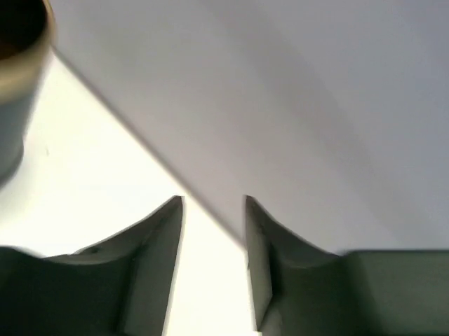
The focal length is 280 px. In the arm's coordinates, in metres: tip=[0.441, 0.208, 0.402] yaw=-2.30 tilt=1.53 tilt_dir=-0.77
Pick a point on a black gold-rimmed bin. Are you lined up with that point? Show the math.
Black gold-rimmed bin: pixel (27, 21)
Going straight down, the gripper lands at: (52, 305)
Offset right in the picture ~ -0.160 m
Offset up in the picture ~ 0.247 m
Picture right, in the arm's axes = (cos(yaw), sin(yaw)) = (cos(-2.30), sin(-2.30)) = (-0.666, -0.746)
Picture up, in the arm's axes = (-sin(yaw), cos(yaw)) = (0.746, -0.666)
Move = offset right * picture right + offset up * picture up = -0.160 * (-0.666, -0.746) + 0.247 * (0.746, -0.666) = (0.291, -0.045) m
New position = tip + move = (0.441, 0.208) + (0.291, -0.045) = (0.732, 0.163) m
Length of the move = sqrt(0.291**2 + (-0.045)**2) = 0.294 m
Lined up (within 0.02 m)? 0.294 >= 0.02, so no
